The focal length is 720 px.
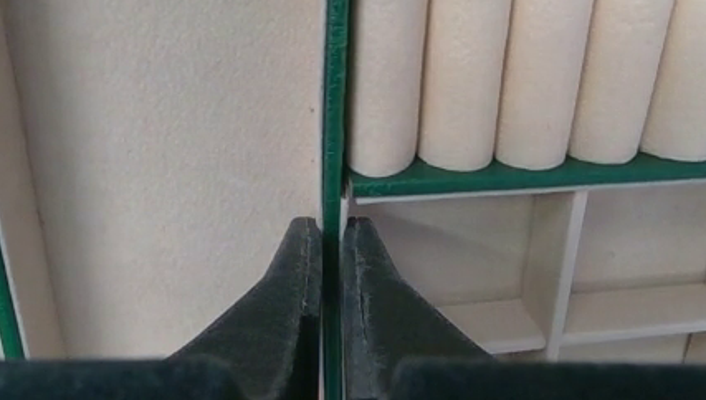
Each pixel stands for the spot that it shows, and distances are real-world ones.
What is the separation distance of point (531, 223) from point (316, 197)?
4.7 cm

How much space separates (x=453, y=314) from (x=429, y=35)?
0.07m

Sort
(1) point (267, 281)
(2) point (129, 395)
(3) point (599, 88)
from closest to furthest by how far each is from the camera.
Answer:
(2) point (129, 395), (1) point (267, 281), (3) point (599, 88)

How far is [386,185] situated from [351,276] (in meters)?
0.03

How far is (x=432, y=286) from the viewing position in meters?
0.16

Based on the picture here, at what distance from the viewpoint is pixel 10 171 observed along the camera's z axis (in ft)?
0.45

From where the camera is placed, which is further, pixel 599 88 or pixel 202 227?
pixel 202 227

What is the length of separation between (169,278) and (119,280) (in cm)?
1.1

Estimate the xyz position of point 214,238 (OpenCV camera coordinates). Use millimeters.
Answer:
(-30, 8, 155)

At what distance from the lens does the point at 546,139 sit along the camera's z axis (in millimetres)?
128

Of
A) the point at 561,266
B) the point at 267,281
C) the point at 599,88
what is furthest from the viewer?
the point at 561,266

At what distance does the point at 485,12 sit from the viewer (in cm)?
11.9

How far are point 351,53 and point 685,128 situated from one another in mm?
61

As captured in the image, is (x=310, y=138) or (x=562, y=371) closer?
(x=562, y=371)

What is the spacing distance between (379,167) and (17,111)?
7.2 centimetres

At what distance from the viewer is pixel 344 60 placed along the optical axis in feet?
0.41

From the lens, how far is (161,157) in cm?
14.5

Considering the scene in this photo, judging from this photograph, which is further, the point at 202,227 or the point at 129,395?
the point at 202,227

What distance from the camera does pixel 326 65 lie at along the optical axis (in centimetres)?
12.4

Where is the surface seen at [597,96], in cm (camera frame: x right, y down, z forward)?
(4.3, -1.8, 12.6)

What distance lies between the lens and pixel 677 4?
0.12m

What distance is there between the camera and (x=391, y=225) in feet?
0.50

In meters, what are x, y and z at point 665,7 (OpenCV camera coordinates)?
(0.053, -0.032, 0.120)
